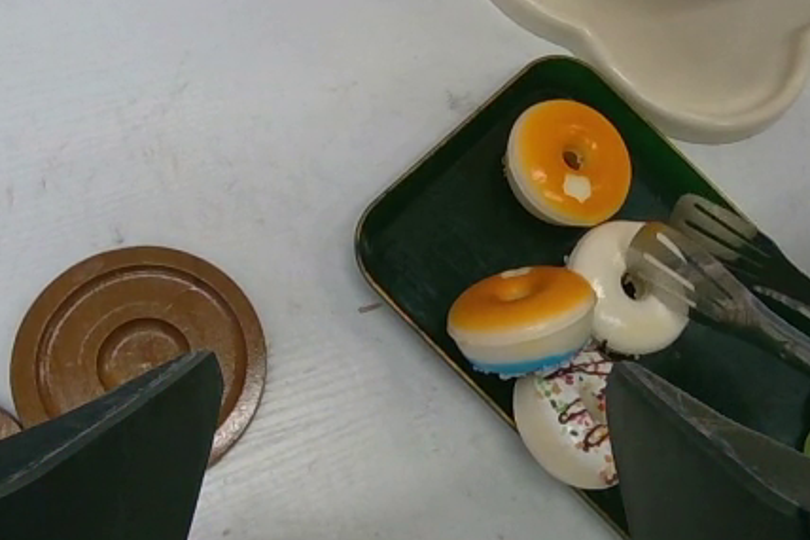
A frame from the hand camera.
> Which image half, left or right, should the arm drop a lid in so it shares a side with the orange donut at <566, 156>?
Right
> In the camera image, with column numbers increasing leftward, does the cream donut at <638, 326> have a smaller or larger column number than the gripper?
Smaller
> To shove the cream donut at <638, 326> toward the middle of the image, which side of it do you press on, left or right?
Right
